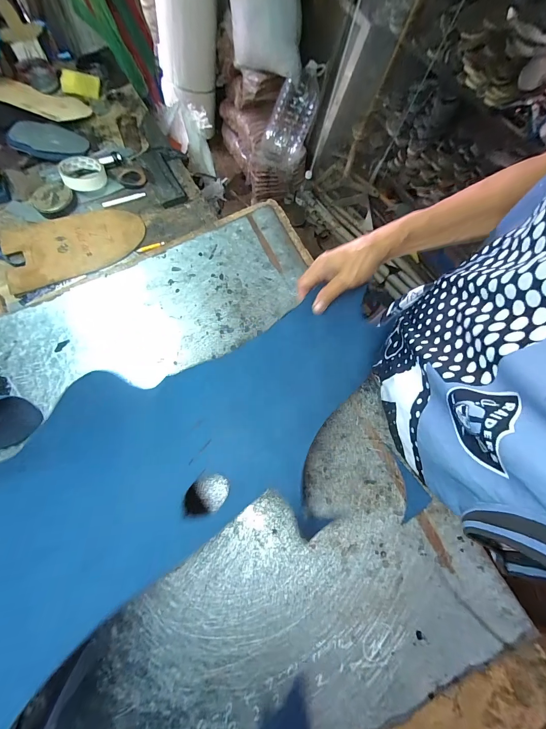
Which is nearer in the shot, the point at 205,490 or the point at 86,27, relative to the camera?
the point at 205,490

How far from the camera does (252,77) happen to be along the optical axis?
58.66 inches

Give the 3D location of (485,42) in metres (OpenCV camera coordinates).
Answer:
(0.716, -1.082, 1.025)

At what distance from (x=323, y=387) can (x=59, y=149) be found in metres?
0.803

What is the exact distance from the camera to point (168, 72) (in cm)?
162.5

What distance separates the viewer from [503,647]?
0.376 m

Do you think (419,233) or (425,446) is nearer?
(425,446)

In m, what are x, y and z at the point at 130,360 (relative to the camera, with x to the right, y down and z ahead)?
(-0.239, -0.006, 0.504)

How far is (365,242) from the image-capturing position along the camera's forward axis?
0.398 metres

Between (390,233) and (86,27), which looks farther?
(86,27)

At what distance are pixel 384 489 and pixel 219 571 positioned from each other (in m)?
0.259

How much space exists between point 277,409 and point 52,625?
305mm

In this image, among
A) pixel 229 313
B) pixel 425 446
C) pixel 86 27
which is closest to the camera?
pixel 425 446

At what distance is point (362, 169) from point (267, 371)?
169.9cm

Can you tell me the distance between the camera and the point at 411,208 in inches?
64.69

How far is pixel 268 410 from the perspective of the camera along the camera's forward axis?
41.5cm

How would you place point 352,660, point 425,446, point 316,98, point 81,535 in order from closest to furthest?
point 425,446, point 81,535, point 352,660, point 316,98

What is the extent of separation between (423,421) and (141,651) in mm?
445

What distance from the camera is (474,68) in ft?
3.498

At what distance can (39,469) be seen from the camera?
380 mm

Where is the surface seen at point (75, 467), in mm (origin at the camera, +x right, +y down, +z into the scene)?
(-254, 133, 386)

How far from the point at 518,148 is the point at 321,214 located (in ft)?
2.843

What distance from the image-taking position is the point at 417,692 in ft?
1.185
